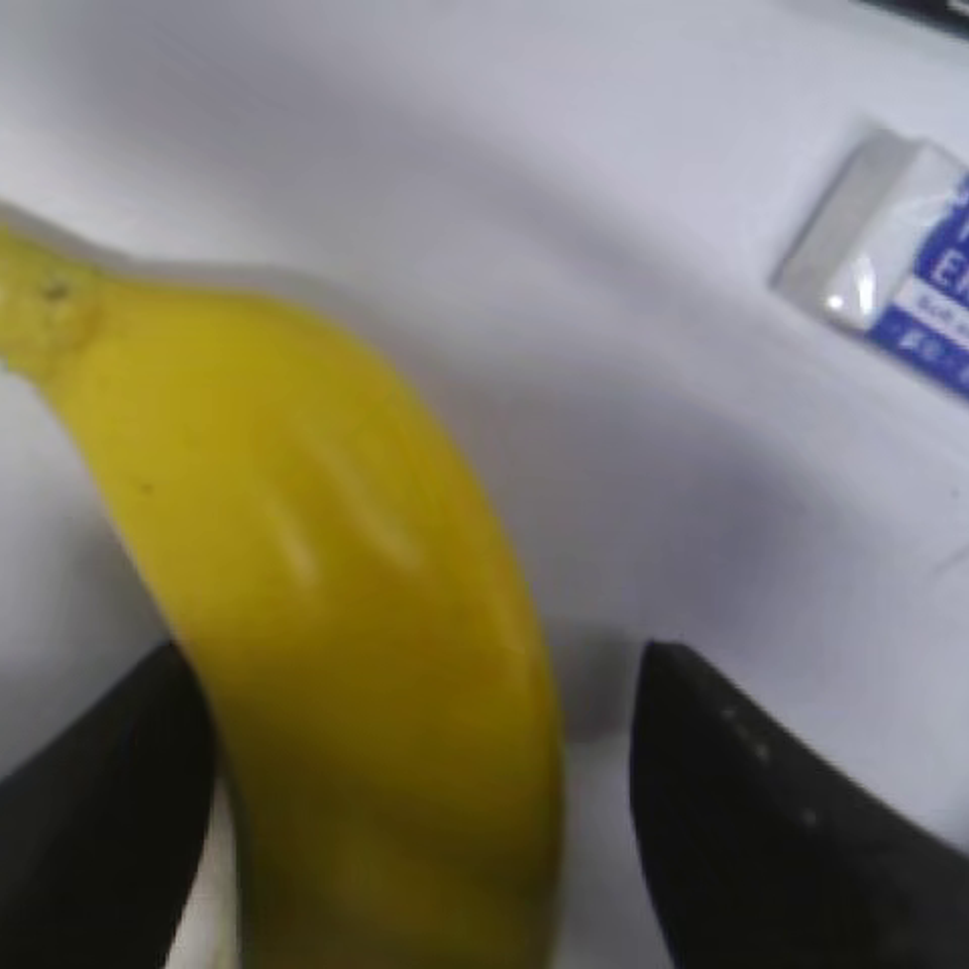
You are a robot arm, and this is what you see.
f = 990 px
- tool-frame move to the banana at (x=313, y=606) (centimeters): left: 1.0, then up: 2.2, then back: 1.3
